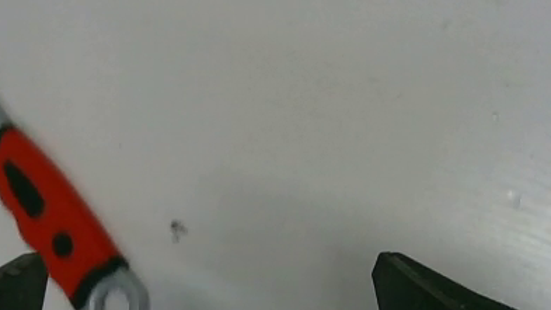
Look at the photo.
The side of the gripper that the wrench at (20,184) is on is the left.
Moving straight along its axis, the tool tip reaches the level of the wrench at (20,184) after 0.10m.
